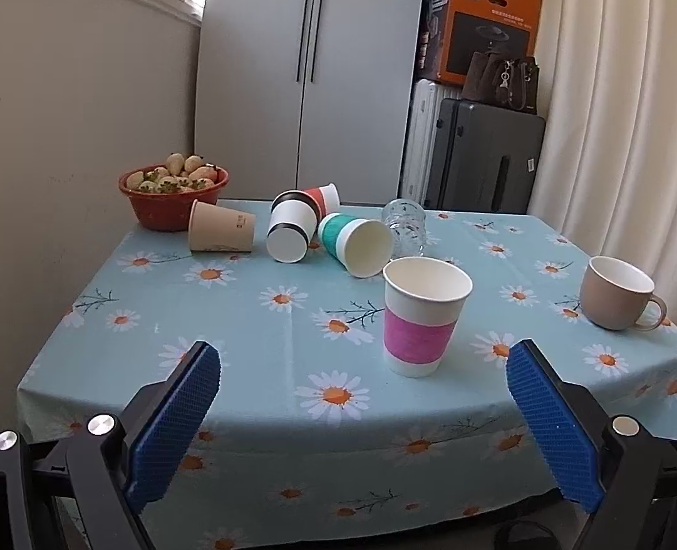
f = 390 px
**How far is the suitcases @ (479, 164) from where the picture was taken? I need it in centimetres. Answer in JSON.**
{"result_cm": 133.9}

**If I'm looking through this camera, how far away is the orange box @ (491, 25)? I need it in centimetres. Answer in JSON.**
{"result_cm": 125.7}

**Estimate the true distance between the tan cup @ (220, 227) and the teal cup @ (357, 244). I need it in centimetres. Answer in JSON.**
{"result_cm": 17.9}

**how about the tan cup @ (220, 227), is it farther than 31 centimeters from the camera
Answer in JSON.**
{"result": true}

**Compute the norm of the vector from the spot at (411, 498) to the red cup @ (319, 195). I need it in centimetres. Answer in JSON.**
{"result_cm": 43.6}

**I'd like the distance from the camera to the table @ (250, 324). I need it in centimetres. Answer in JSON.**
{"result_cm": 38.7}

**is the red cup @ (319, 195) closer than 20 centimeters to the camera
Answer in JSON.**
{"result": false}

